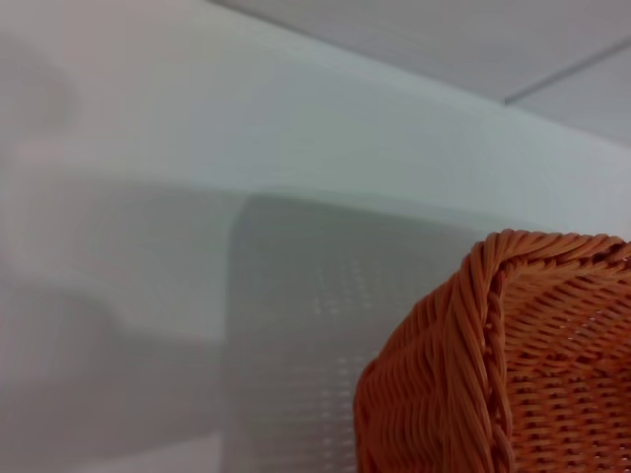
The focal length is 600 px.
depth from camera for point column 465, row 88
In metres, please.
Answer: 0.420 metres
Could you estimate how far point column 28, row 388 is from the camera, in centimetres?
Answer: 22.1 centimetres
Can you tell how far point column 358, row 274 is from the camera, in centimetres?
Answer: 32.3 centimetres
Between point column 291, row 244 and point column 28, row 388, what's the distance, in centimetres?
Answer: 13.5 centimetres
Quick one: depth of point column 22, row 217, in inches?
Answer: 9.2 inches
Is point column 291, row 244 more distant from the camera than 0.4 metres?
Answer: no
